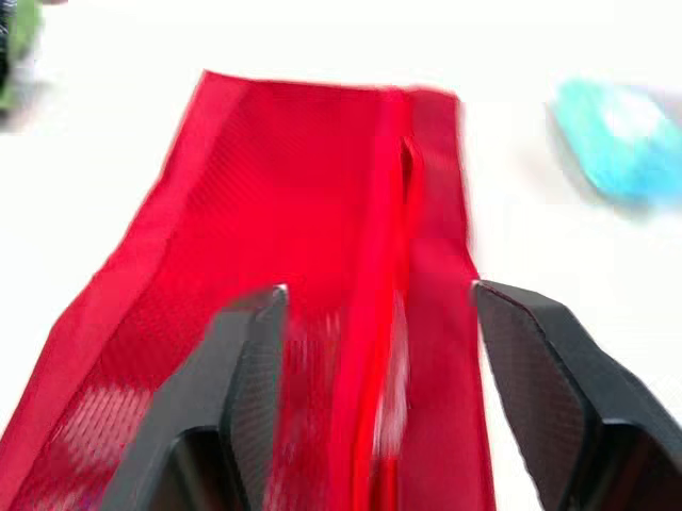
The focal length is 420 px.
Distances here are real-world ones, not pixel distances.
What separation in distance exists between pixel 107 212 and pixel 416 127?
175 millimetres

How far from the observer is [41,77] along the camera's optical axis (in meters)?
0.304

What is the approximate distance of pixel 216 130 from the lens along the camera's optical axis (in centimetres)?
25.6

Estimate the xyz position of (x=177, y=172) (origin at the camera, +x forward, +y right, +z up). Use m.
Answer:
(0.236, -0.093, 0.049)

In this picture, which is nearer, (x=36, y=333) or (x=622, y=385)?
(x=622, y=385)

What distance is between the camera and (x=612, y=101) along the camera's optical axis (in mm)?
224

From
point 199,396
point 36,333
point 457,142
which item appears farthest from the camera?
point 457,142

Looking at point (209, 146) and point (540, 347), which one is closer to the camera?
point (540, 347)

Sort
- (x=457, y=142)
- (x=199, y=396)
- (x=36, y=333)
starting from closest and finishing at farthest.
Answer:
(x=199, y=396), (x=36, y=333), (x=457, y=142)

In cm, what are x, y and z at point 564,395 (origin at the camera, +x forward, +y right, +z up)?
(6.4, 3.4, -2.1)

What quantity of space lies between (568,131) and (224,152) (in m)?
0.196

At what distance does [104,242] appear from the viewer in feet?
0.665

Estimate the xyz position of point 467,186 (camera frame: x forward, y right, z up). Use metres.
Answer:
(0.216, 0.064, 0.038)

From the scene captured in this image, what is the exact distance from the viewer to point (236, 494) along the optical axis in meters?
0.063

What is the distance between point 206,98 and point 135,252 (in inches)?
4.76

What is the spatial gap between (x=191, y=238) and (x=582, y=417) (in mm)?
185

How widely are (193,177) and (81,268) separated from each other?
7.5 centimetres

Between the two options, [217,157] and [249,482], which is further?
[217,157]

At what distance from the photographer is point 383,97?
0.864 feet

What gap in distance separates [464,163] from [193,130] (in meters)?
0.162

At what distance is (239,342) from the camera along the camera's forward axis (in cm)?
7.0

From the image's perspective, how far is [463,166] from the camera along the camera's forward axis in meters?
0.225

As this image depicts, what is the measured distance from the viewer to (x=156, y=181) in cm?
23.0
